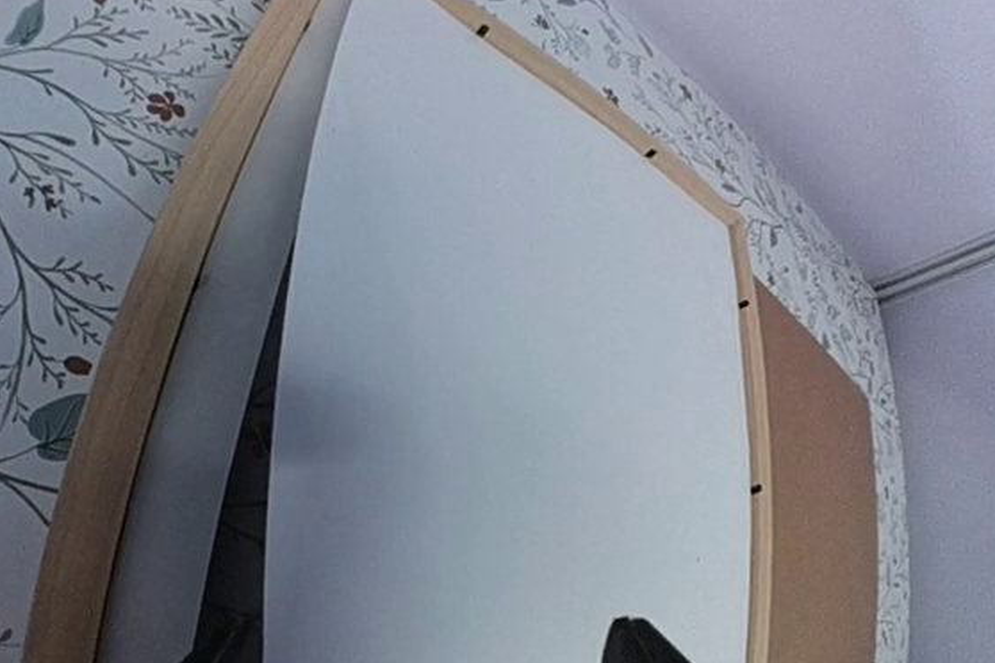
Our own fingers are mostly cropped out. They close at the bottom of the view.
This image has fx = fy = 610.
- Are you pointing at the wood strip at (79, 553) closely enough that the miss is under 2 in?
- No.
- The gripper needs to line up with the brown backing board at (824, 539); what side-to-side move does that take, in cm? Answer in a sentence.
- The left/right gap between the gripper fingers and the brown backing board at (824, 539) measures 31.0 cm to the right.
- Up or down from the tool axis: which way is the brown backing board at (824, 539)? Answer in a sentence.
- To aim directly at the brown backing board at (824, 539), the end effector must shift, in its own frame, down.
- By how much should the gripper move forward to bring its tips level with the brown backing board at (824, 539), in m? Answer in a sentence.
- Along the tool axis, the brown backing board at (824, 539) sits beyond the tool tip by 0.232 m.
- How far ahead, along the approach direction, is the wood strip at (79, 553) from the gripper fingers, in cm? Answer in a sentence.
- The gripper's remaining advance to be level with the wood strip at (79, 553) is 2.9 cm.
